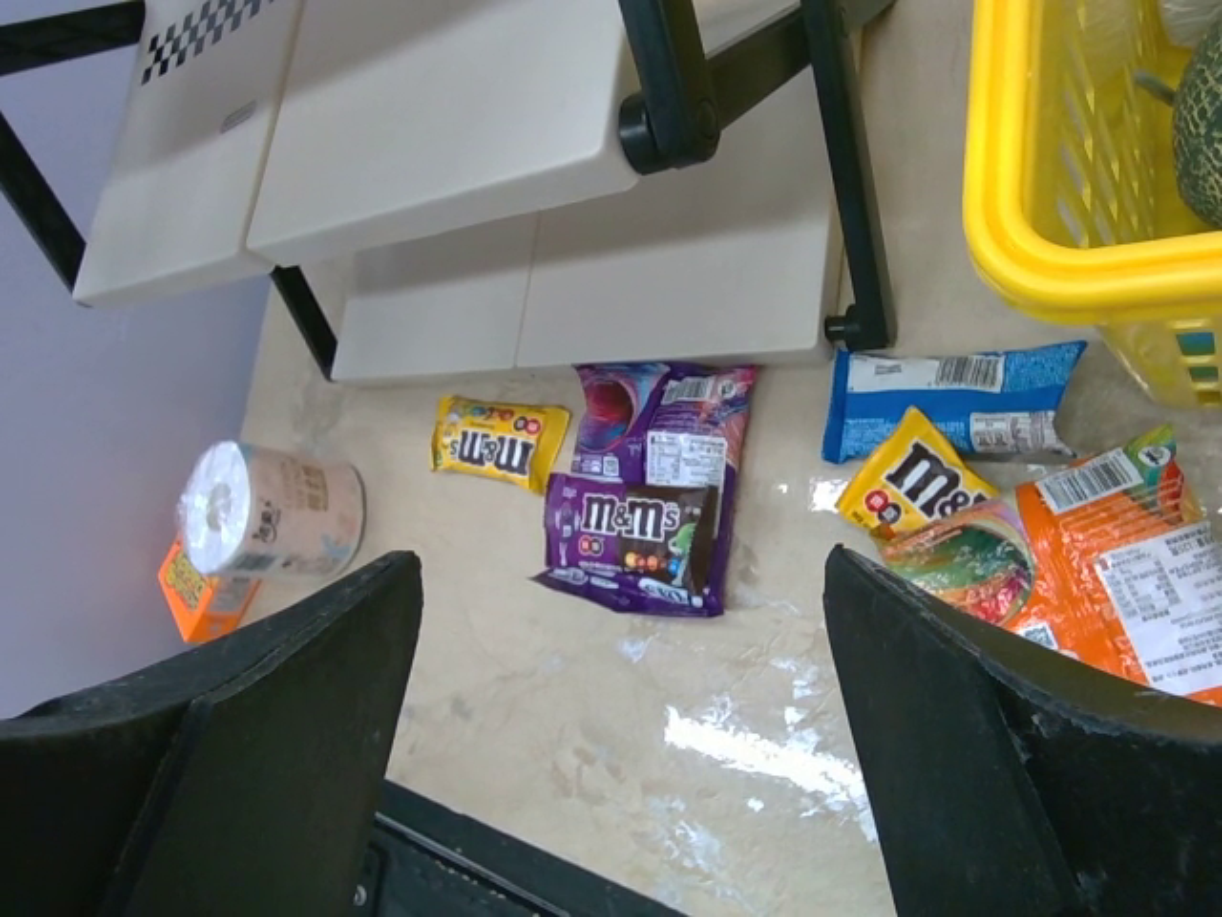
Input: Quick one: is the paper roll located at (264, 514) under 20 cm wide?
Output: Yes
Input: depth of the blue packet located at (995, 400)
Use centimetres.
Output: I'd say 35.3 cm.
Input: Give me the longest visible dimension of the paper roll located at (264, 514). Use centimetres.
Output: I'd guess 15.0 cm.
